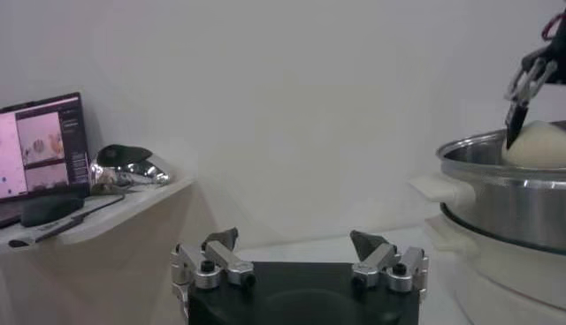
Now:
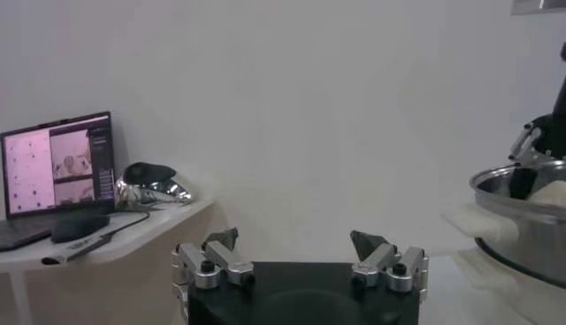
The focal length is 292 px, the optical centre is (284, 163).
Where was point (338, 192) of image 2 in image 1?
[316, 169]
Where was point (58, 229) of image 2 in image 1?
[28, 213]
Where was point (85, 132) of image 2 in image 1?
[55, 114]
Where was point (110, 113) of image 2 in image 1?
[80, 94]
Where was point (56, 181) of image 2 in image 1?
[26, 166]
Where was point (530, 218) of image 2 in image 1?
[487, 182]
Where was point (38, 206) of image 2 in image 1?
[9, 193]
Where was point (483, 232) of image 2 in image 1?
[445, 197]
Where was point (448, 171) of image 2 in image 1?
[422, 145]
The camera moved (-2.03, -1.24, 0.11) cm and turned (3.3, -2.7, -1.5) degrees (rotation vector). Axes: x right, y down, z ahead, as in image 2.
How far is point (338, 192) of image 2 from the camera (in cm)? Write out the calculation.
In image 1: (316, 169)
Lens distortion: small
Without the rotation = (316, 169) rotated by (-3.3, 2.7, 1.5) degrees = (330, 187)
Parallax in x = 330 - 338 = -8 px, too small to triangulate
Depth by eye ≈ 69.1 cm
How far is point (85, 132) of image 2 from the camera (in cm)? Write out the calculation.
In image 1: (55, 114)
Lens distortion: small
Without the rotation = (55, 114) rotated by (-3.3, 2.7, 1.5) degrees = (79, 127)
Parallax in x = 79 - 85 = -6 px, too small to triangulate
Depth by eye ≈ 77.4 cm
